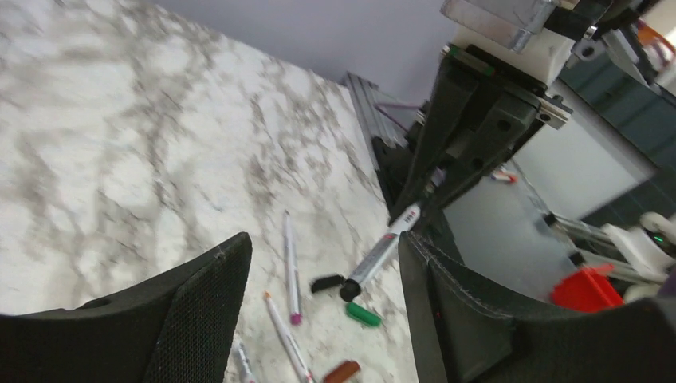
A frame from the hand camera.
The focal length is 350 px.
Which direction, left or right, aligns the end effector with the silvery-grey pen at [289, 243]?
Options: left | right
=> left
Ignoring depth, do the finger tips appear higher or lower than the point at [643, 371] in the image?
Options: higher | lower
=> higher
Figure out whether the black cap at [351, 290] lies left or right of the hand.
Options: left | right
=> right
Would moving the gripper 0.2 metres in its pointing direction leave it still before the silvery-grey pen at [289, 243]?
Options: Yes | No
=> No
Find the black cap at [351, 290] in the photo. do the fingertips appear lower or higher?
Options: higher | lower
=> higher
